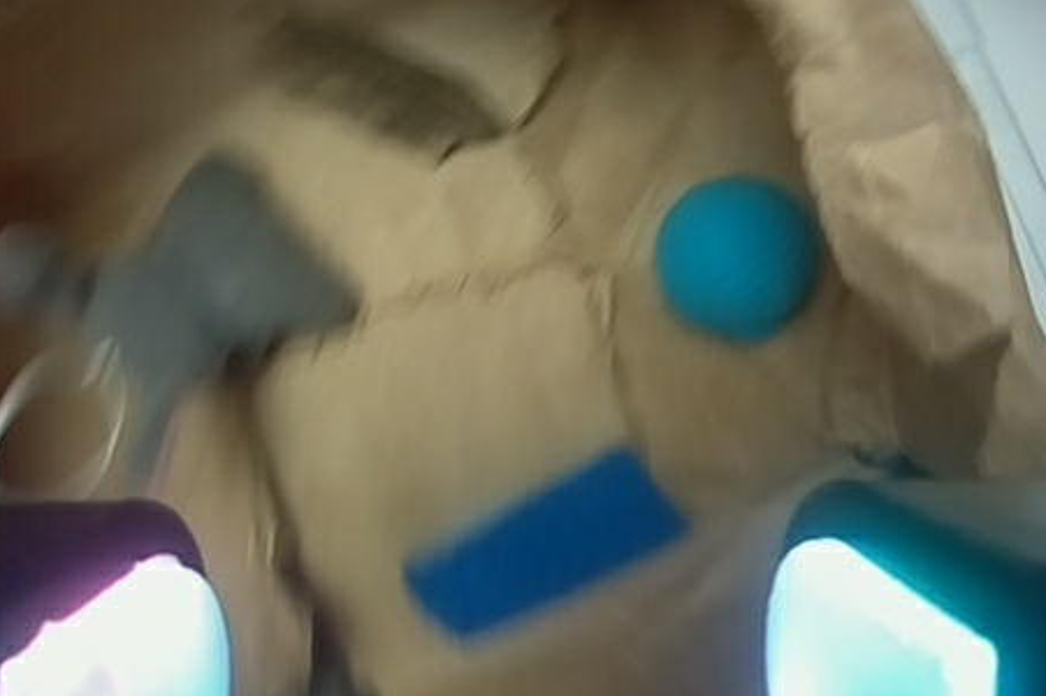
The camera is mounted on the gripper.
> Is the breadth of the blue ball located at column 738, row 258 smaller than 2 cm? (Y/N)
N
